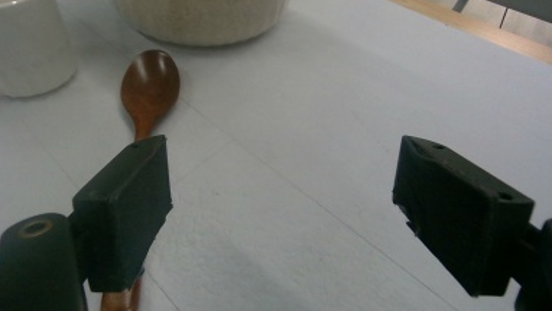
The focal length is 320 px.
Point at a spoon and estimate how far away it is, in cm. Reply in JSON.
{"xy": [151, 80], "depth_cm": 21.8}
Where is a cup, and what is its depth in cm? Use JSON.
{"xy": [6, 28], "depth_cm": 18.2}
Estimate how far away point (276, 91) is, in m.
0.252
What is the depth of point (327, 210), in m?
0.187
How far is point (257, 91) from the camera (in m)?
0.250
